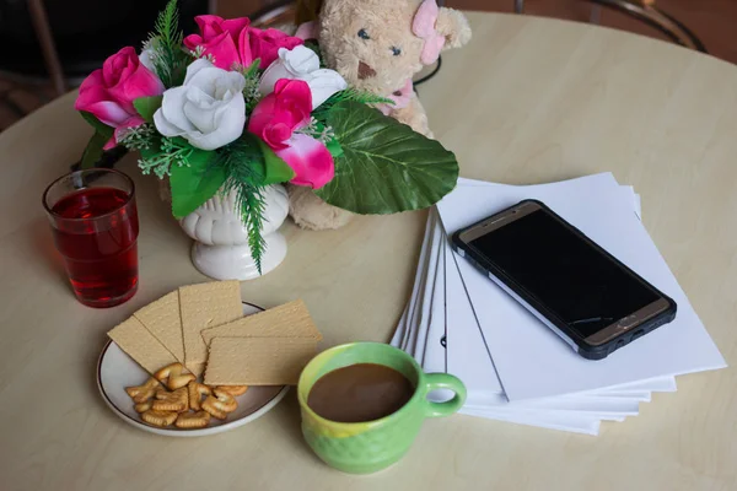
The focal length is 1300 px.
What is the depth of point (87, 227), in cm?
93.9
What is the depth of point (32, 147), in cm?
114.5
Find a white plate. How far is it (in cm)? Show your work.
Pixel: (134, 375)
Opposite edges: (97, 382), (272, 406)
Span in pixels = sqrt((272 - 97)^2 + (406 - 382)^2) = 177 px
Actual span: about 12.3 cm
Distance = focal length * actual span / span in pixels = 1300 * 12.3 / 177 = 90.3 cm
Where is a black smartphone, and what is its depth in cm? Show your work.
Pixel: (565, 279)
Opposite edges: (474, 225), (651, 330)
Span in pixels = sqrt((651 - 474)^2 + (330 - 225)^2) = 206 px
Actual span: about 15.1 cm
Distance = focal length * actual span / span in pixels = 1300 * 15.1 / 206 = 95.3 cm
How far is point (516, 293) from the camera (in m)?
0.95
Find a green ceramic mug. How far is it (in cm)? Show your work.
Pixel: (378, 432)
Opposite edges: (304, 435), (458, 379)
Span in pixels = sqrt((458 - 304)^2 + (435 - 379)^2) = 164 px
Actual span: about 10.6 cm
Distance = focal length * actual span / span in pixels = 1300 * 10.6 / 164 = 84.0 cm
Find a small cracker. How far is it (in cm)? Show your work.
Pixel: (269, 324)
Opposite edges: (202, 333), (311, 319)
Span in pixels = sqrt((311 - 202)^2 + (333 - 319)^2) = 110 px
Actual span: about 8.0 cm
Distance = focal length * actual span / span in pixels = 1300 * 8.0 / 110 = 94.5 cm
